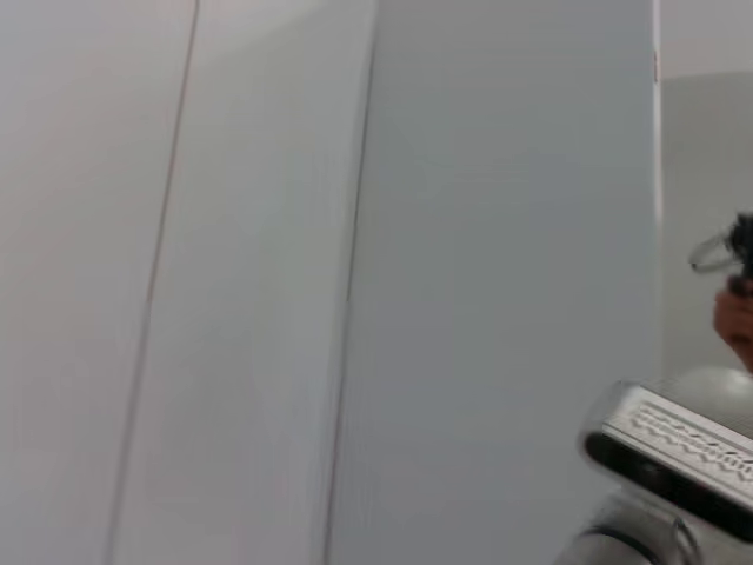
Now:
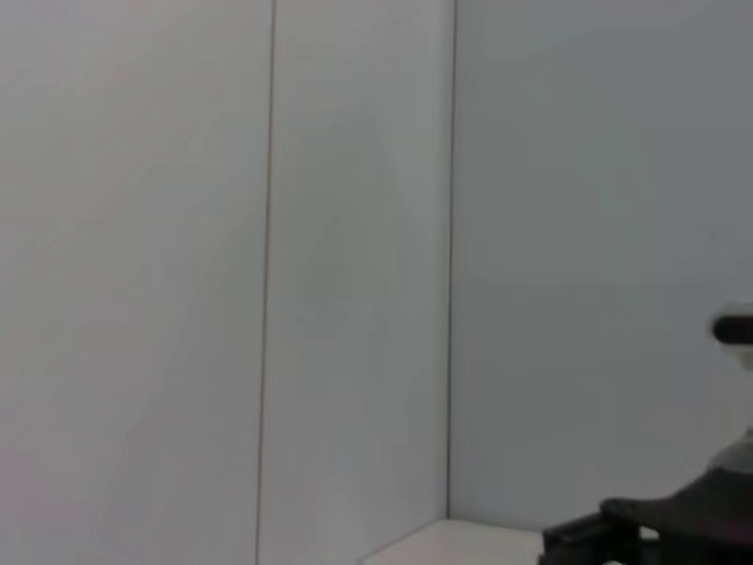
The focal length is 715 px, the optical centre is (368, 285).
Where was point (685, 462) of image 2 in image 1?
out of view
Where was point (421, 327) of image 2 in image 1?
[297, 477]
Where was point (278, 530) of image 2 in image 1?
out of view
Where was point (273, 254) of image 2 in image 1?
[140, 390]
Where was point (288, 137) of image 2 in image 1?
[175, 268]
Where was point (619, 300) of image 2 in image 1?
[498, 464]
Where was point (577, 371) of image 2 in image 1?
[453, 536]
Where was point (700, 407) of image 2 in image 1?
out of view
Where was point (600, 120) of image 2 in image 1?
[489, 284]
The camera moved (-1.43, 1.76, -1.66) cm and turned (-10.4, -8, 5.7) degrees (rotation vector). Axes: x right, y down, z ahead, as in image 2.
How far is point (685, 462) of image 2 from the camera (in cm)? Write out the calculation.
Same point in image 1: out of view, so can't triangulate
Estimated depth ≈ 80.9 cm
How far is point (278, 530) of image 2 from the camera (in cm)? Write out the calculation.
Same point in image 1: out of view, so can't triangulate
Estimated depth ≈ 63.3 cm
